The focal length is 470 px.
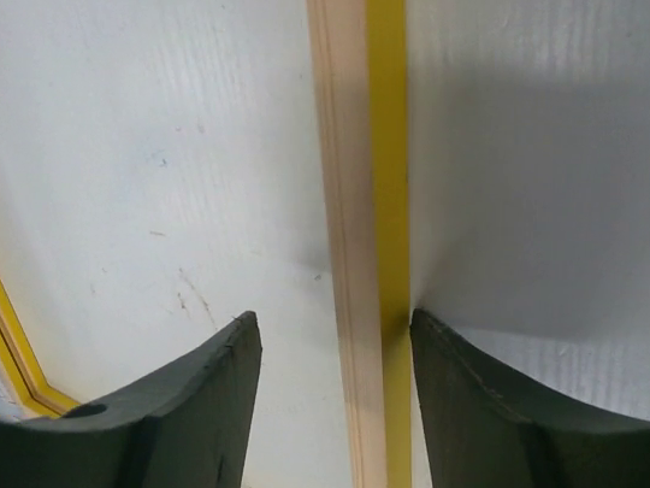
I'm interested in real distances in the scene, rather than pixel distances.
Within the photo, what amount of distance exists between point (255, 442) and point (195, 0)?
19.5 centimetres

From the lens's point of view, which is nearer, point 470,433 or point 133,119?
point 470,433

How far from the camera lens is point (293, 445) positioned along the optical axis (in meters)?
0.22

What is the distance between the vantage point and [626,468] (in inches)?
1.70

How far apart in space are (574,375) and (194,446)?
0.10 metres

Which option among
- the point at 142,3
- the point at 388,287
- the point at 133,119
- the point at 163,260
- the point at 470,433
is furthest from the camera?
the point at 163,260

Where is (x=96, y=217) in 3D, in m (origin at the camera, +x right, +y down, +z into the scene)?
(-0.110, -0.013, 0.232)

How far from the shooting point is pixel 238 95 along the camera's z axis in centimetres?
15.3

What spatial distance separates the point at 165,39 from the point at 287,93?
2.03 inches

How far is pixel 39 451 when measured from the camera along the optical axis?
1.74 inches

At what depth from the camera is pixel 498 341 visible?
135mm

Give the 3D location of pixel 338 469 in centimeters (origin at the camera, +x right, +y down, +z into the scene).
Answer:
(0.6, 10.0, 20.3)

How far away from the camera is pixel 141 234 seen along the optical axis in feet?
0.71

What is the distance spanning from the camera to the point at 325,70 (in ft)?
0.40

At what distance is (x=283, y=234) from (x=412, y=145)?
5.9 cm

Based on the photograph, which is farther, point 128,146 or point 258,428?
point 258,428

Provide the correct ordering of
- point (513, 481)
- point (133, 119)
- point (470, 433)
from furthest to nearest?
point (133, 119)
point (470, 433)
point (513, 481)

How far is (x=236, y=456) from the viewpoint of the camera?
4.46 inches

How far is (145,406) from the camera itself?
76 millimetres

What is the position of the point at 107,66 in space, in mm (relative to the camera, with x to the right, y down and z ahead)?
(-82, -67, 183)

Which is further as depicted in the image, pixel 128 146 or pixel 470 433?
pixel 128 146

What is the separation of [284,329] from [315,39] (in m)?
0.11
